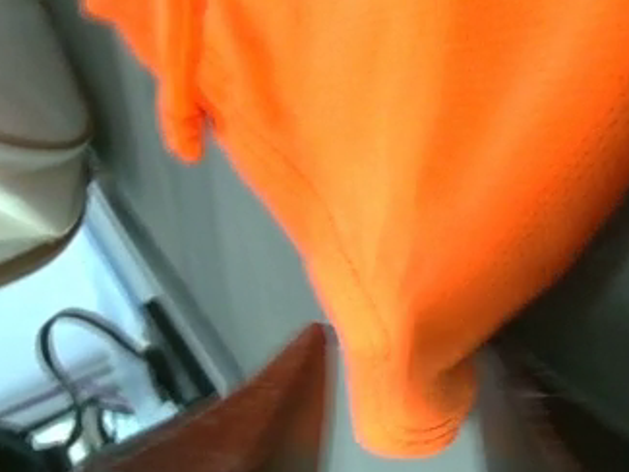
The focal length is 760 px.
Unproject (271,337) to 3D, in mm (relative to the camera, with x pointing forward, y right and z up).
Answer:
(278, -15, -36)

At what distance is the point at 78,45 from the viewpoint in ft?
1.302

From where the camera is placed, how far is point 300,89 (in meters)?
0.158

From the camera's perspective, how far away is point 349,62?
139 millimetres

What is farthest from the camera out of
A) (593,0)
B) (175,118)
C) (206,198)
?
(206,198)

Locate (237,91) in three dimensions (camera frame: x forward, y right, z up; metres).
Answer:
(0.185, -0.018, 0.034)

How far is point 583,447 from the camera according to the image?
0.270 feet

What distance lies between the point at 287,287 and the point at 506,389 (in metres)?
0.143

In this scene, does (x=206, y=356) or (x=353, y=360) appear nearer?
(x=353, y=360)

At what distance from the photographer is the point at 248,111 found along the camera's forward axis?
184 millimetres

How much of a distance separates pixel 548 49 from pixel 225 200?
0.189 metres

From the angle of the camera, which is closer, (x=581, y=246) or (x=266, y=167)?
(x=581, y=246)

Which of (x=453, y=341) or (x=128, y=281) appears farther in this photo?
(x=128, y=281)

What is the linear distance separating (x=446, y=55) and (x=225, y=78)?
9.0 centimetres

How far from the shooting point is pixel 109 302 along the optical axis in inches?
24.77

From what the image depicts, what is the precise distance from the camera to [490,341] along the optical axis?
5.04 inches

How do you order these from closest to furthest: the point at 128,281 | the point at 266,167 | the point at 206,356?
the point at 266,167 → the point at 206,356 → the point at 128,281

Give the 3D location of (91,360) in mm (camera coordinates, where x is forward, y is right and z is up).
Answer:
(733, -202, -115)

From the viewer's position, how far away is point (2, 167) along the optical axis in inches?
13.36

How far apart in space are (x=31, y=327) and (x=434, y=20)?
667mm

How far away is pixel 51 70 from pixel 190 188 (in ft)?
0.440

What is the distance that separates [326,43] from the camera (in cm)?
14.3

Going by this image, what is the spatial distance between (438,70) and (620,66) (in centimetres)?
3.4
